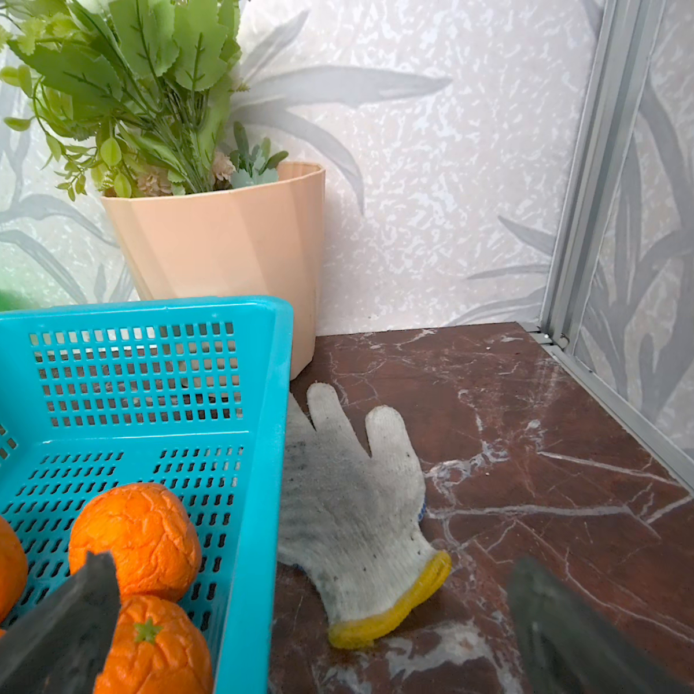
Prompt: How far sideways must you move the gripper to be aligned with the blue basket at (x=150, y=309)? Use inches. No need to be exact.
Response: 5 in to the left.

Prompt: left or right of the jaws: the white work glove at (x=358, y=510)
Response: Right.

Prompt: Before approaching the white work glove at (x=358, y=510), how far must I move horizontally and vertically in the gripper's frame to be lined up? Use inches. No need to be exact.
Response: 1 in to the right and 5 in down.

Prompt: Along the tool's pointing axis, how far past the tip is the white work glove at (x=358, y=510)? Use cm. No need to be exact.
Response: 12 cm.

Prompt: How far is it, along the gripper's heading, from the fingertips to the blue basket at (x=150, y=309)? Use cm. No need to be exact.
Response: 21 cm.

